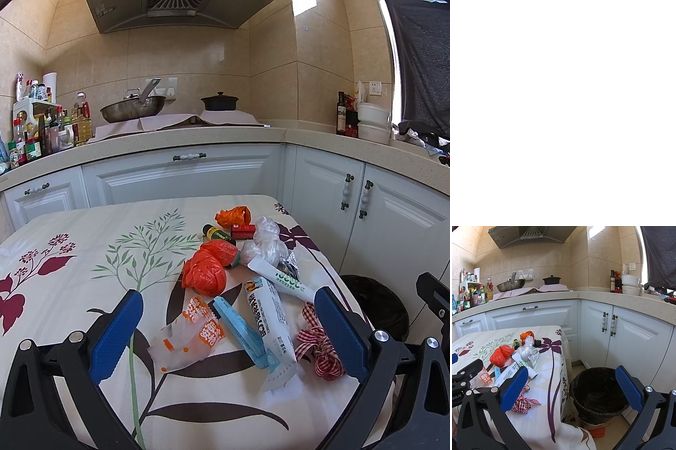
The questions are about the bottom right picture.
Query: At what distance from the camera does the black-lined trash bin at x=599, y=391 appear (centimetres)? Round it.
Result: ~50 centimetres
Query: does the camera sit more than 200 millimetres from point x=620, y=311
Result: yes
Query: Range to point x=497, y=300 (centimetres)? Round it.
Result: ~70 centimetres
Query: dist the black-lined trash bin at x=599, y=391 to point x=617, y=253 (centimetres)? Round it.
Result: ~134 centimetres
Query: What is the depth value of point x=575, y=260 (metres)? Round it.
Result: ~1.03 metres
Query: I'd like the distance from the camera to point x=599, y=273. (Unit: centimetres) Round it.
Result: ~86 centimetres
